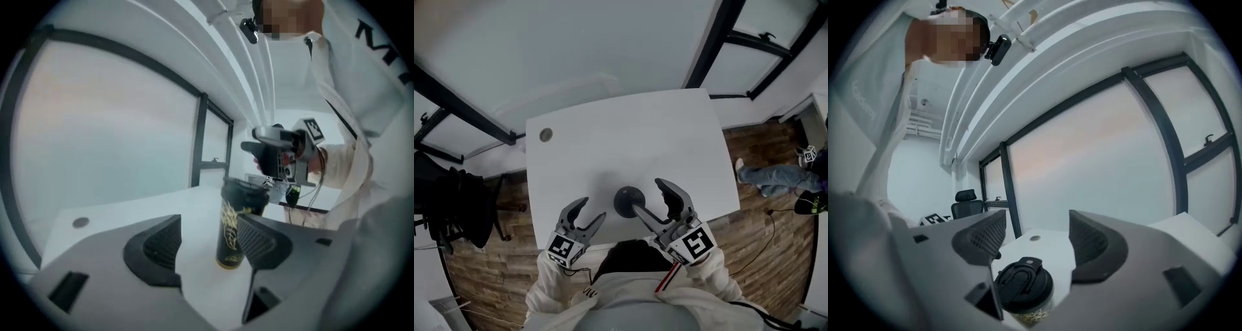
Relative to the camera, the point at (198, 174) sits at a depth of 4.0 ft.
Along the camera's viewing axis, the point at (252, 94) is 4.0 ft out.
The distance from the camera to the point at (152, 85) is 2.1 ft.
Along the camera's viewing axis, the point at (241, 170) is 6.2 ft out.
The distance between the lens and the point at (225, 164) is 6.1 ft.
